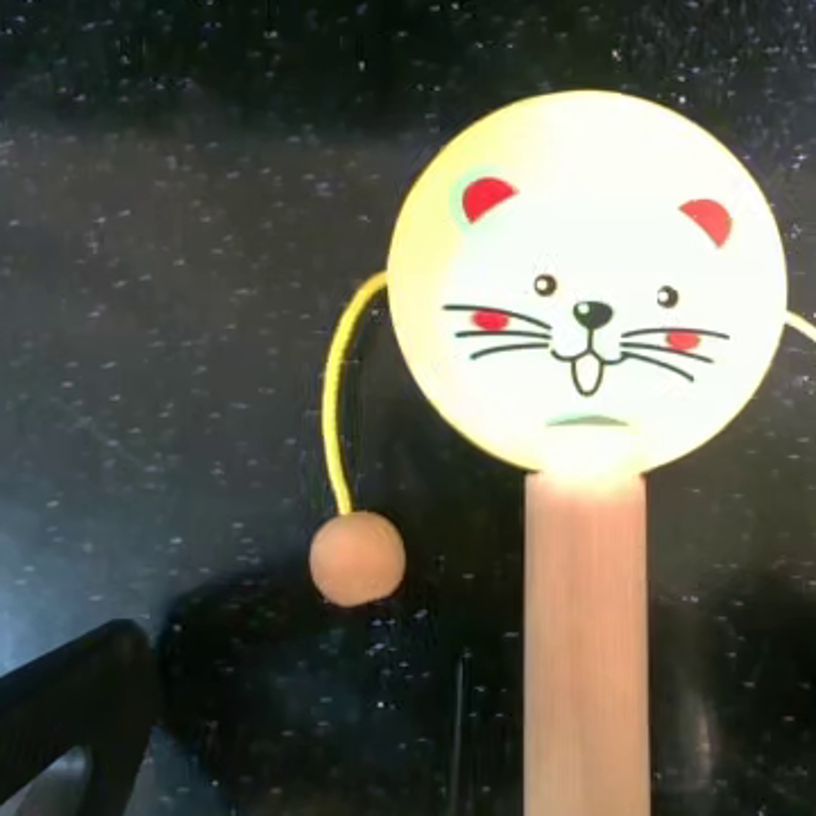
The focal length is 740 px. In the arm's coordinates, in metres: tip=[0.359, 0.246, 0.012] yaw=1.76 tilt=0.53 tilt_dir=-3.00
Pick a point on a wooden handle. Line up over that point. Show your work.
Wooden handle: at (585, 635)
Where the gripper would land: (510, 643)
Gap right in the image ≈ 0.008 m
Gap up in the image ≈ 0.005 m
Image right, in the arm's axes = (cos(yaw), sin(yaw)) = (cos(1.76), sin(1.76)) = (-0.188, 0.982)
Image up, in the arm's axes = (-sin(yaw), cos(yaw)) = (-0.982, -0.188)
Move = gap right × image right + gap up × image up = 0.008 × (-0.188, 0.982) + 0.005 × (-0.982, -0.188) = (-0.006, 0.007) m
Goal = tip + move = (0.359, 0.246) + (-0.006, 0.007) = (0.353, 0.253) m
Distance to move = √((-0.006)² + 0.007²) = 0.009 m
Lined up before the move (within 0.02 m)? 0.009 < 0.02, so yes
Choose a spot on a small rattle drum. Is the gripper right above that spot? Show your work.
Small rattle drum: at (585, 286)
Where the gripper would land: (510, 643)
Gap right in the image ≈ 0.008 m
Gap up in the image ≈ 0.045 m
Image right, in the arm's axes = (cos(yaw), sin(yaw)) = (cos(1.76), sin(1.76)) = (-0.188, 0.982)
Image up, in the arm's axes = (-sin(yaw), cos(yaw)) = (-0.982, -0.188)
Move = gap right × image right + gap up × image up = 0.008 × (-0.188, 0.982) + 0.045 × (-0.982, -0.188) = (-0.046, -0.001) m
Goal = tip + move = (0.359, 0.246) + (-0.046, -0.001) = (0.313, 0.245) m
Distance to move = √((-0.046)² + (-0.001)²) = 0.046 m
Lined up (within 0.02 m)? 0.046 ≥ 0.02, so no
